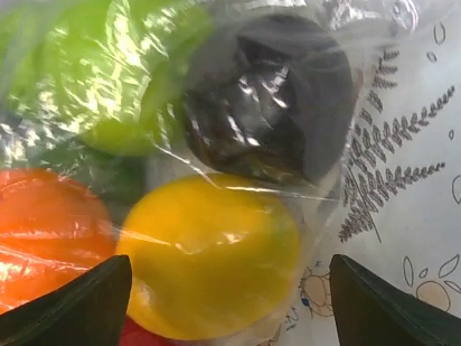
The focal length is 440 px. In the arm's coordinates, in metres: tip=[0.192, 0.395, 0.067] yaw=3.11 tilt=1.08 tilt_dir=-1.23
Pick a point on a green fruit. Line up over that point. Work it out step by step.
Green fruit: pixel (94, 66)
Where the gripper would land: (229, 265)
Error right in the image ≈ -0.053 m
Error up in the image ≈ 0.077 m
Image right, in the arm's axes = (cos(yaw), sin(yaw)) = (cos(3.11), sin(3.11)) = (-1.000, 0.032)
Image up, in the arm's axes = (-sin(yaw), cos(yaw)) = (-0.032, -1.000)
Move = error right × image right + error up × image up = -0.053 × (-1.000, 0.032) + 0.077 × (-0.032, -1.000) = (0.051, -0.079) m
Goal = tip + move = (0.192, 0.395) + (0.051, -0.079) = (0.243, 0.316) m
Length of the move = √(0.051² + (-0.079)²) = 0.094 m
Lined up already (within 0.02 m)? 0.094 ≥ 0.02, so no
